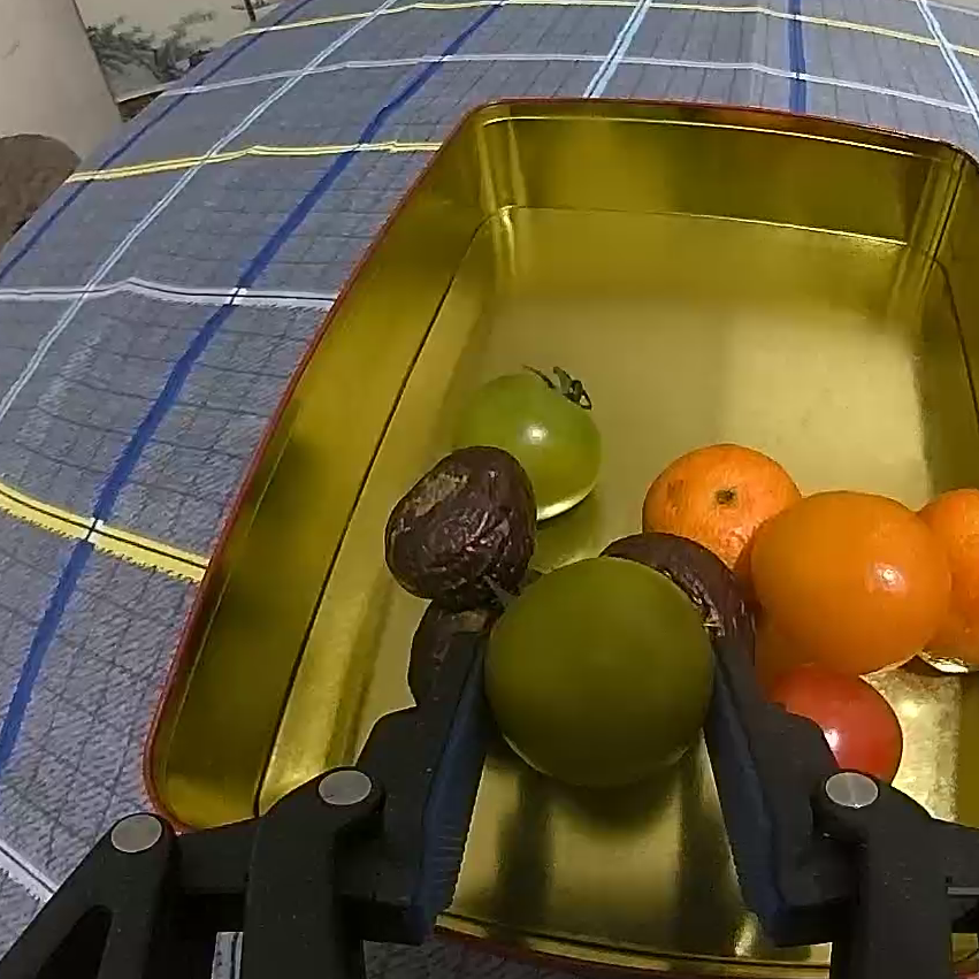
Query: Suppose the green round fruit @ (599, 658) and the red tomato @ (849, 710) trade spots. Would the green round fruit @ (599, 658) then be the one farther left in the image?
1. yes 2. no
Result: 2
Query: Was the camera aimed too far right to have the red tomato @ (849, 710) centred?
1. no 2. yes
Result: 1
